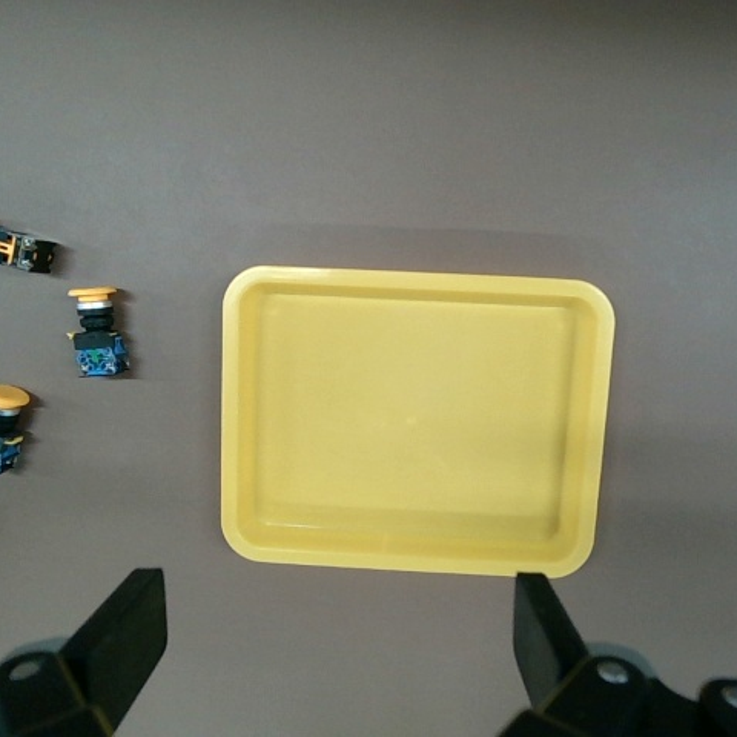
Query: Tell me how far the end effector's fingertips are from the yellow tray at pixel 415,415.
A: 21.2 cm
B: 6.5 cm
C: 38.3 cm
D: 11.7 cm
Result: C
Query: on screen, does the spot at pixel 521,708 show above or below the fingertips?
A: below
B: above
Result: A
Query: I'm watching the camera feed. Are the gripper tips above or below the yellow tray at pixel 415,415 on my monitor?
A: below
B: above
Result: A
